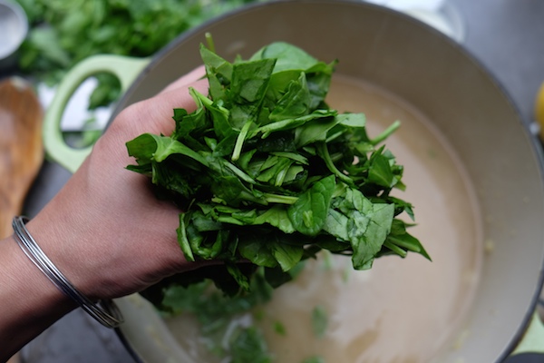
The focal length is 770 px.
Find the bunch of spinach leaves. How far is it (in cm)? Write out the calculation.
Position in the image: (274, 172)
Endpoints: (143, 134), (426, 254)
Size in the image = √((426 − 143)² + (254 − 134)²) = 307 px
Actual size ≈ 13.8 cm
Distance from the camera = focal length × actual size ÷ size in the image = 770 × 13.8 ÷ 307 = 34.6 cm
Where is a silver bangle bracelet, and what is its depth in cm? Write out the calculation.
Position in the image: (61, 281)
Endpoints: (12, 225), (115, 327)
Size in the image = √((115 − 12)² + (327 − 225)²) = 145 px
Actual size ≈ 6.9 cm
Distance from the camera = focal length × actual size ÷ size in the image = 770 × 6.9 ÷ 145 = 36.6 cm
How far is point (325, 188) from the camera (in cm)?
33.4
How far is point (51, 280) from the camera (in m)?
0.36
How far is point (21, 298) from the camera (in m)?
0.36
